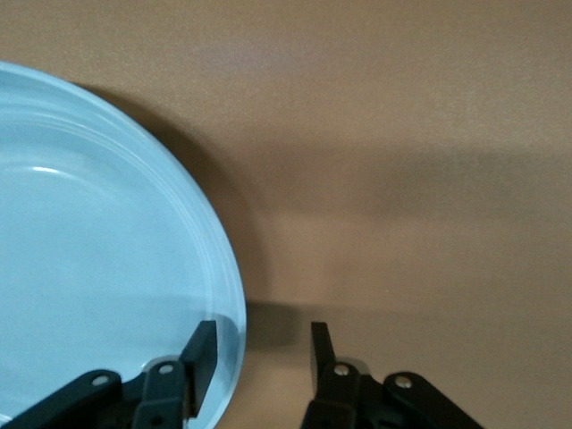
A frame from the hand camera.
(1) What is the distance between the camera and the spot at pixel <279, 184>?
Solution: Approx. 150 mm.
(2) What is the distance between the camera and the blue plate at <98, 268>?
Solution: Approx. 153 mm.
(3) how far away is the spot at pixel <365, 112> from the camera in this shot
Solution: Approx. 143 mm.
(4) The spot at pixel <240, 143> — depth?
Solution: Approx. 147 mm.
